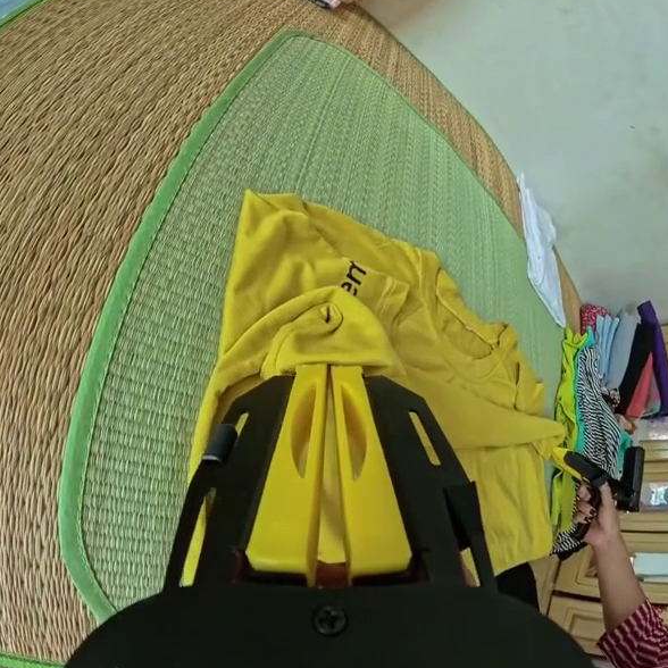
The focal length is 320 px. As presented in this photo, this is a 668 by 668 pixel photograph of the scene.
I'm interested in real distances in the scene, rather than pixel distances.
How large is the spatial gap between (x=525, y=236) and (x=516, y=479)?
76.2 cm

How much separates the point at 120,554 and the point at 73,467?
7.1 cm

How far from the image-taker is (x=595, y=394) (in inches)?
40.65

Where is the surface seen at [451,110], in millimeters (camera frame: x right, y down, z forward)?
(323, -634, 750)

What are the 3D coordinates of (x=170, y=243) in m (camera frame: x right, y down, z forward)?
(-0.133, -0.077, 0.240)

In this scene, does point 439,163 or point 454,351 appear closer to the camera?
point 454,351

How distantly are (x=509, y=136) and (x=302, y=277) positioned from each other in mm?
1053

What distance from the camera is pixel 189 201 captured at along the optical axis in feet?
0.841

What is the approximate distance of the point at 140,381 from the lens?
20.4cm

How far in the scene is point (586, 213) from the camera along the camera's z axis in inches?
41.72

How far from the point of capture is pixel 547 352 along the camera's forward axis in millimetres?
873

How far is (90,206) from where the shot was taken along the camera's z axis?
0.202 m

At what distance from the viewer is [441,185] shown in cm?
58.0

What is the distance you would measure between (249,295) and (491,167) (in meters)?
0.935

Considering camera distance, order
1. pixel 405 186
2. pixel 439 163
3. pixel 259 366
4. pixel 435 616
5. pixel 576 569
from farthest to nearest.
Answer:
pixel 576 569 → pixel 439 163 → pixel 405 186 → pixel 259 366 → pixel 435 616

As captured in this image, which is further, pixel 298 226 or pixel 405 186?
pixel 405 186

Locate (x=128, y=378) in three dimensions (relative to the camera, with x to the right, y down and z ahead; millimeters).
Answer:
(-147, 28, 199)

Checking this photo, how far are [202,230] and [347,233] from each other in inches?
6.44

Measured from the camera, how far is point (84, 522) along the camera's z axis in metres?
0.150

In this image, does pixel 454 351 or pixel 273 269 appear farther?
pixel 454 351

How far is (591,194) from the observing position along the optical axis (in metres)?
0.970

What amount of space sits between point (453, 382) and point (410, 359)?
0.108m

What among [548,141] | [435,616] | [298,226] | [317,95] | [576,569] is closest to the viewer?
[435,616]
